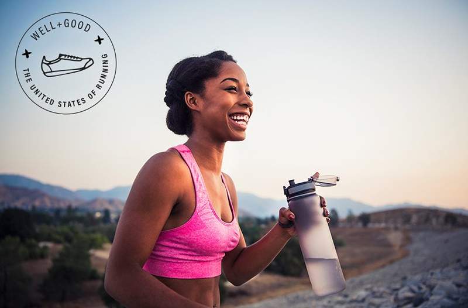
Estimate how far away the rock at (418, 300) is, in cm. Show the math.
Edges: (413, 307), (425, 297)
True size: about 31.9 cm
Size in the image = sqrt((425 - 413)^2 + (307 - 297)^2) = 16 px
Focal length: about 410 px
Depth = focal length * true size / size in the image = 410 * 31.9 / 16 = 817.4 cm
